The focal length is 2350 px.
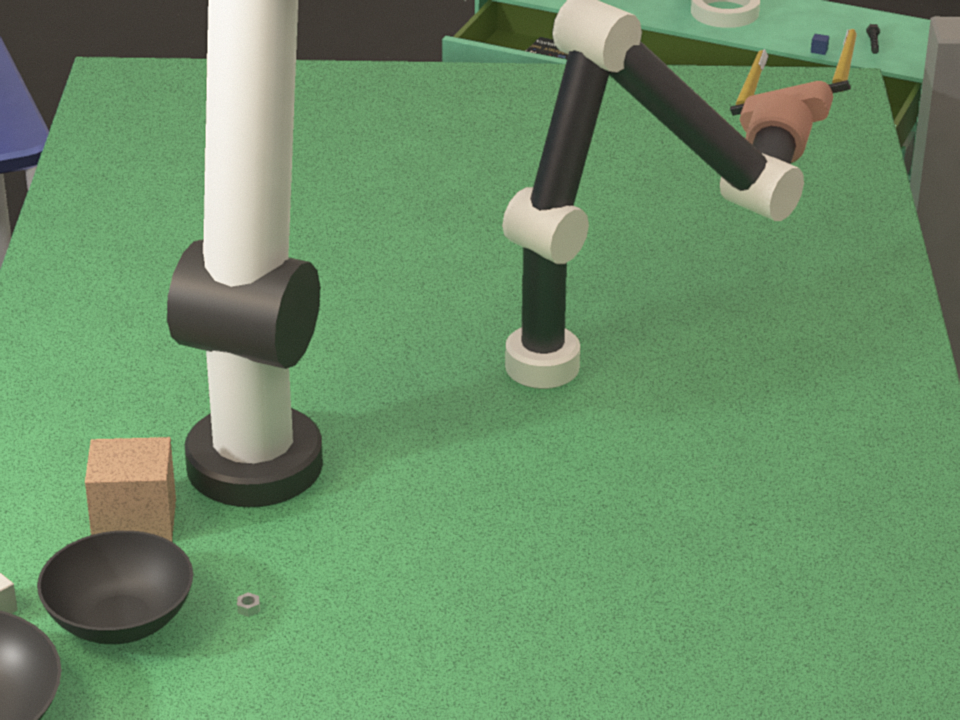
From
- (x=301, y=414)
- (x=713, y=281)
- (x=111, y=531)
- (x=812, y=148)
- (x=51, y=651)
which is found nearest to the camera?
(x=51, y=651)

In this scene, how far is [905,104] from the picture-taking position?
3.43m

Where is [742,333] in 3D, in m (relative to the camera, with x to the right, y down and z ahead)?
(0.277, -0.028, 2.480)

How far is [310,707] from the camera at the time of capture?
2007 millimetres

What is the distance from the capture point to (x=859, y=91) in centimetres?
292.6

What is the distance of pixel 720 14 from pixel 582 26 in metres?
1.37

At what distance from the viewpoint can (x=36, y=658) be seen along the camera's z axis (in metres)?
2.02

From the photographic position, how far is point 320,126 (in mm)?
2847

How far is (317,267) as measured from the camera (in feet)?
8.48

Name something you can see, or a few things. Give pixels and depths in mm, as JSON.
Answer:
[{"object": "bowl", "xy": [115, 585], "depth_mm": 2128}]

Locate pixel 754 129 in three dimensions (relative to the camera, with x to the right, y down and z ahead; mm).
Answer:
(283, -238, 2431)

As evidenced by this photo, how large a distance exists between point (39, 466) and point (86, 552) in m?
0.19

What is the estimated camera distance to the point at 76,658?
2057mm

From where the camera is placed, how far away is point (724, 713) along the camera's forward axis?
78.84 inches

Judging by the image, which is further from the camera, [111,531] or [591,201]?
[591,201]

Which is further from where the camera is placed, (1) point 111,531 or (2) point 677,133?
(2) point 677,133

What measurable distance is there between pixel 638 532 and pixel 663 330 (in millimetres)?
343

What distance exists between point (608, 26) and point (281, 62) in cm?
34.5
